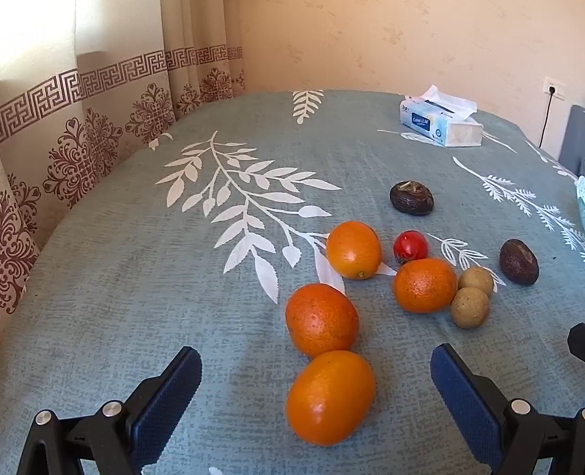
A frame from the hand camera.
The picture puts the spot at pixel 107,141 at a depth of 44.7 centimeters.
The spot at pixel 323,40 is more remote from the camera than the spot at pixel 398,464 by 85.8 centimeters.
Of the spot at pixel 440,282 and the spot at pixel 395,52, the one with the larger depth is the spot at pixel 395,52.
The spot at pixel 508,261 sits 16.9 centimeters from the camera.
